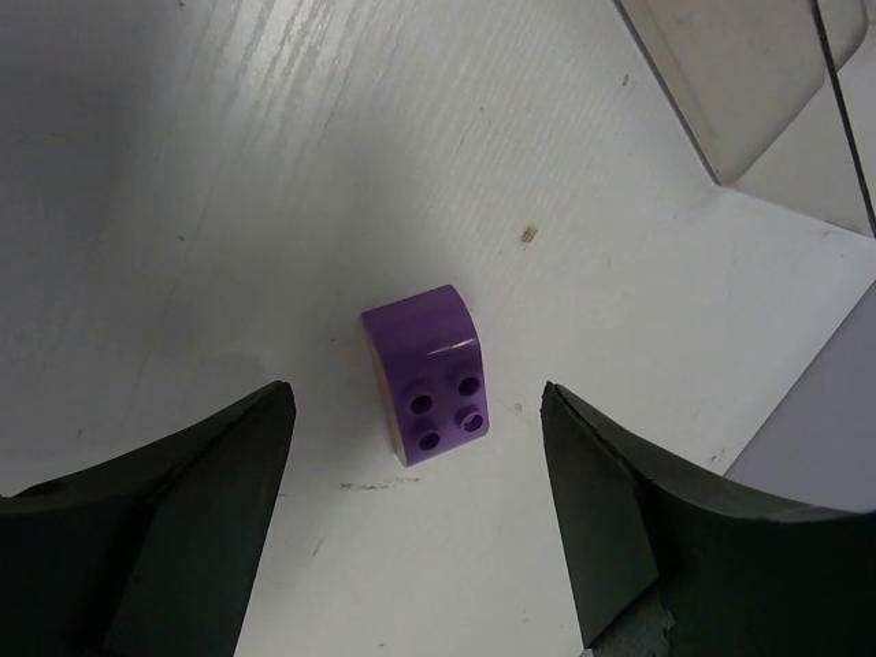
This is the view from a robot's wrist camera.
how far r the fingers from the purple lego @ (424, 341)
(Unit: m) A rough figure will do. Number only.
0.02
